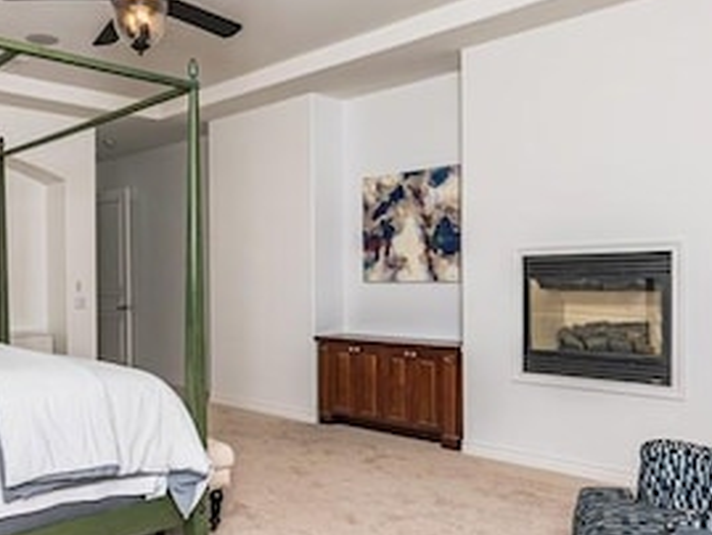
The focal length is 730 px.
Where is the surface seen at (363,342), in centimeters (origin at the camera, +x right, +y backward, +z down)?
(1, -534, 54)

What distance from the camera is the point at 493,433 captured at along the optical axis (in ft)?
15.8

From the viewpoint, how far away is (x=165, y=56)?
4.98 m

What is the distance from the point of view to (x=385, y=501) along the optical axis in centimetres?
377

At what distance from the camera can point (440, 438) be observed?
197 inches

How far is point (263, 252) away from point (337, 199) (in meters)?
0.75

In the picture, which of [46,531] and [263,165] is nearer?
[46,531]

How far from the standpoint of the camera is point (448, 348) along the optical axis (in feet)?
16.2

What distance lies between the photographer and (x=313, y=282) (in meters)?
5.76

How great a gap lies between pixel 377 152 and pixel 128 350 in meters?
3.60

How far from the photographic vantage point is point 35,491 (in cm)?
215

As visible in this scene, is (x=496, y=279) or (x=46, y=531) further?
(x=496, y=279)

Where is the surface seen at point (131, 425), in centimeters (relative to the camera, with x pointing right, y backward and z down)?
(-80, -247, 56)

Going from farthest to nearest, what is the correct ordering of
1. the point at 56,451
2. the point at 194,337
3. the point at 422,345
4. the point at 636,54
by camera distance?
1. the point at 422,345
2. the point at 636,54
3. the point at 194,337
4. the point at 56,451

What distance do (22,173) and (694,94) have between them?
4638 mm

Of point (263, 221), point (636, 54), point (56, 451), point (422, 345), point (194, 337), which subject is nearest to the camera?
point (56, 451)

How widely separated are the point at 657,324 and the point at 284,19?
2699 mm

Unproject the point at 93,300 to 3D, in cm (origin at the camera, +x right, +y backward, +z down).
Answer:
(-222, -585, 28)

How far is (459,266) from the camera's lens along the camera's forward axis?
5.33 meters

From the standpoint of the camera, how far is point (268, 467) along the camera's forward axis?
14.2ft

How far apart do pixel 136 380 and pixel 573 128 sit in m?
2.99

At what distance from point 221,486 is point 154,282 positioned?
15.7ft

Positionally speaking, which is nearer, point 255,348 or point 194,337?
point 194,337
